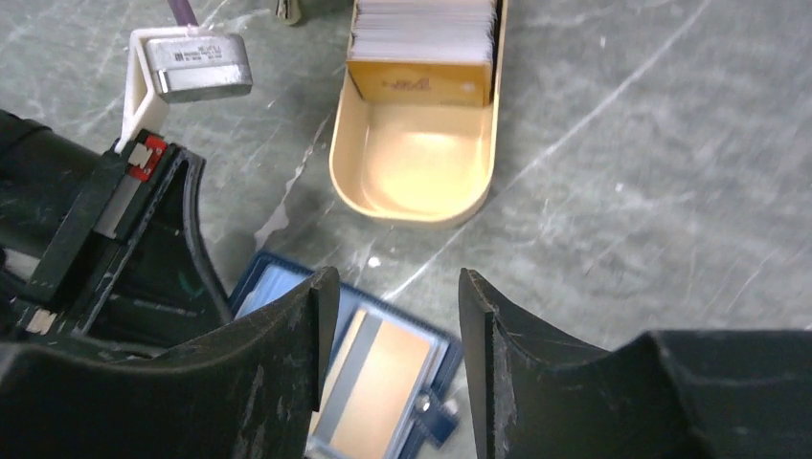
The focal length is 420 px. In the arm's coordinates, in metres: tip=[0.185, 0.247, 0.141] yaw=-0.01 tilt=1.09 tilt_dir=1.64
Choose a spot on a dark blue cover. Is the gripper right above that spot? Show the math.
Dark blue cover: pixel (272, 270)
Going straight down, the gripper lands at: (437, 296)
Gap right in the picture ≈ -0.107 m
Gap up in the picture ≈ 0.017 m
Picture right, in the arm's axes = (cos(yaw), sin(yaw)) = (cos(-0.01), sin(-0.01)) = (1.000, -0.010)
Picture up, in the arm's axes = (-sin(yaw), cos(yaw)) = (0.010, 1.000)
Move = gap right × picture right + gap up × picture up = -0.107 × (1.000, -0.010) + 0.017 × (0.010, 1.000) = (-0.107, 0.018) m
Goal = tip + move = (0.185, 0.247) + (-0.107, 0.018) = (0.078, 0.265) m
Distance to move = √((-0.107)² + 0.018²) = 0.109 m
Lined up (within 0.02 m)? 0.109 ≥ 0.02, so no
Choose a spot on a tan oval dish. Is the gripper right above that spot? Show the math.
Tan oval dish: pixel (413, 152)
Going straight down, the gripper lands at: (437, 296)
Gap right in the picture ≈ -0.015 m
Gap up in the picture ≈ 0.101 m
Picture right, in the arm's axes = (cos(yaw), sin(yaw)) = (cos(-0.01), sin(-0.01)) = (1.000, -0.010)
Picture up, in the arm's axes = (-sin(yaw), cos(yaw)) = (0.010, 1.000)
Move = gap right × picture right + gap up × picture up = -0.015 × (1.000, -0.010) + 0.101 × (0.010, 1.000) = (-0.014, 0.101) m
Goal = tip + move = (0.185, 0.247) + (-0.014, 0.101) = (0.171, 0.348) m
Distance to move = √((-0.014)² + 0.101²) = 0.102 m
Lined up (within 0.02 m)? 0.102 ≥ 0.02, so no
